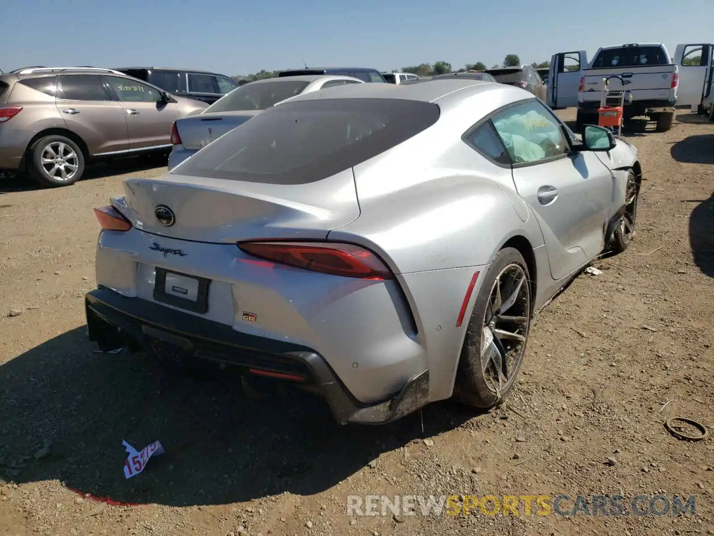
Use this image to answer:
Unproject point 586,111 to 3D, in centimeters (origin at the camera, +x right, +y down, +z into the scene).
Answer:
(504, -343, 1273)

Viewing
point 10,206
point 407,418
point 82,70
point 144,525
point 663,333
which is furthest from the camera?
point 82,70

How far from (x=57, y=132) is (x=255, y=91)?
349 cm

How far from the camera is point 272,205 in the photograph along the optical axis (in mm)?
2299

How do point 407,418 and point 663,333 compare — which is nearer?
point 407,418

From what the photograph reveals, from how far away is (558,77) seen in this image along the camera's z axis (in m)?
16.7

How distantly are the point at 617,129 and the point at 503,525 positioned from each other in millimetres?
10782

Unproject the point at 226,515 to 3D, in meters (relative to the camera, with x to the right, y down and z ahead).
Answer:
(-0.53, 0.99, 2.33)

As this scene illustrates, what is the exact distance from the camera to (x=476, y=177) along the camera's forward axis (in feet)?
9.60

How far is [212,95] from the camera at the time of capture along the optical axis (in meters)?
12.6

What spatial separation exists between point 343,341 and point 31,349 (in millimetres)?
2540

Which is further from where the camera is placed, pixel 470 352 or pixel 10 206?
pixel 10 206

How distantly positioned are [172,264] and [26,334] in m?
2.11

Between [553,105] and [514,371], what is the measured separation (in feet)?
52.7

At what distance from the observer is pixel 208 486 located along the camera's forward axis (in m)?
2.48

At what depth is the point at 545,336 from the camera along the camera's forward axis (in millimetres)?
3744

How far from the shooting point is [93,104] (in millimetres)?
9258

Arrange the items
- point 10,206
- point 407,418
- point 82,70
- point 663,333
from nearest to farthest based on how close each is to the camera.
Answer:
point 407,418 < point 663,333 < point 10,206 < point 82,70

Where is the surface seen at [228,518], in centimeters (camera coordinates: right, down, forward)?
(-51, 100, 231)

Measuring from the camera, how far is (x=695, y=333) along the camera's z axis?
11.9ft

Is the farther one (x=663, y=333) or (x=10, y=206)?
(x=10, y=206)

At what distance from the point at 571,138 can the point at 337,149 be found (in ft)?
6.75

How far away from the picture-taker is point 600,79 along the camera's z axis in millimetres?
12383
